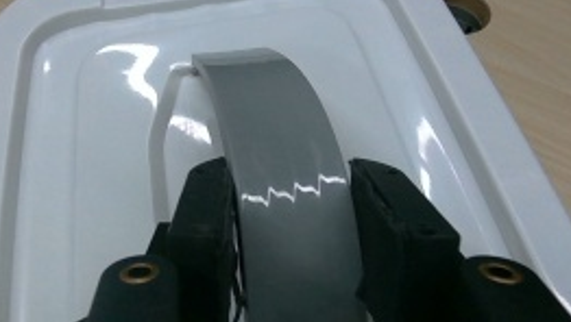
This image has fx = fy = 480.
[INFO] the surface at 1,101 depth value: 27 centimeters
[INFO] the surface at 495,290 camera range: 7 centimeters
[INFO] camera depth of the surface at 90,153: 27 centimeters
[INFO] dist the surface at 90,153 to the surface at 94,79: 5 centimeters
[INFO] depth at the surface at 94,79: 29 centimeters
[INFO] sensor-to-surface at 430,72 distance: 29 centimeters
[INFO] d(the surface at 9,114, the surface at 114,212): 9 centimeters
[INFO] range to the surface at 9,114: 26 centimeters
